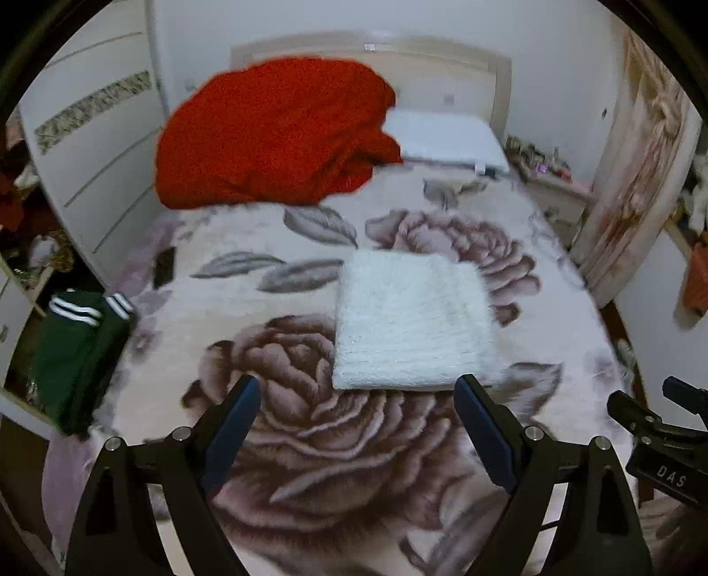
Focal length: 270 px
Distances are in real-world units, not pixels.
For the log: distance between point x=150, y=430 and point x=526, y=343?
=> 29.3 inches.
For the log: distance between point x=215, y=318 and point x=388, y=91?
=> 43.8 inches.
For the log: distance between point x=306, y=302 and point x=517, y=124?
=> 55.9 inches.
How far does point x=209, y=247 lie from the point of view of this shot?
=> 25.4 inches.
Which of these is closer to the viewer: point x=306, y=302 or point x=517, y=124?
=> Point x=306, y=302.
Estimate depth: point x=526, y=343.
=> 18.2 inches.
Hey, which is nearer the camera, point x=388, y=91 or point x=215, y=318?
=> Point x=215, y=318.
Checking: how far is point x=150, y=430 from my camera right now?
=> 13.5 inches.
